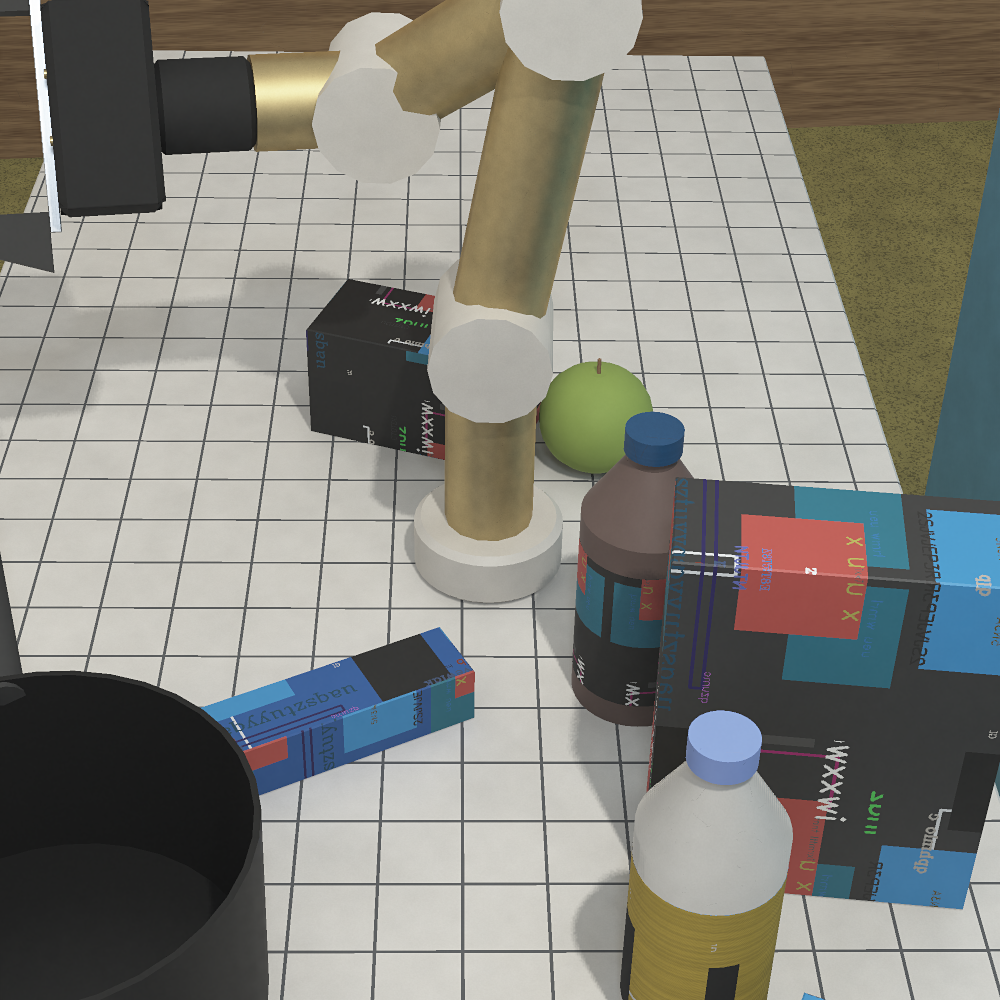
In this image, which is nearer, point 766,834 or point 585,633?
point 766,834

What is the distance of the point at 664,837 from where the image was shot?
77.5 centimetres

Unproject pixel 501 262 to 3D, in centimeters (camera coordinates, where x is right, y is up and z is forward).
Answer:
(0.1, 12.4, 97.7)

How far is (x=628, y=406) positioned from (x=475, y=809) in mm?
309

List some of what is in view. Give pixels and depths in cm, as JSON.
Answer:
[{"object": "box", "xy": [843, 672], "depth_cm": 83.4}]

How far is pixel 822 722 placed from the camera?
0.853 metres

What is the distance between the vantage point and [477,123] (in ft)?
5.272

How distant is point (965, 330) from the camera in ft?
6.215

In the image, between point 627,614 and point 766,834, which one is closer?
point 766,834

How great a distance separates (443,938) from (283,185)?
0.782 meters

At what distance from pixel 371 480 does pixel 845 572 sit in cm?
45.4

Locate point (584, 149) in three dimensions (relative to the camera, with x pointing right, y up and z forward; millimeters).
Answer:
(43, 180, 958)

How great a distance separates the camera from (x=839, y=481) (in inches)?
47.26

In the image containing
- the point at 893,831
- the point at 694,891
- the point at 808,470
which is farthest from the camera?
the point at 808,470

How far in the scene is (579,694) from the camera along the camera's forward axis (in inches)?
40.49

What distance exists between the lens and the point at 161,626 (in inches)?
42.34

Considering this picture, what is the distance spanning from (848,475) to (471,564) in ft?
0.915

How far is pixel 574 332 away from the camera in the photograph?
4.392 feet
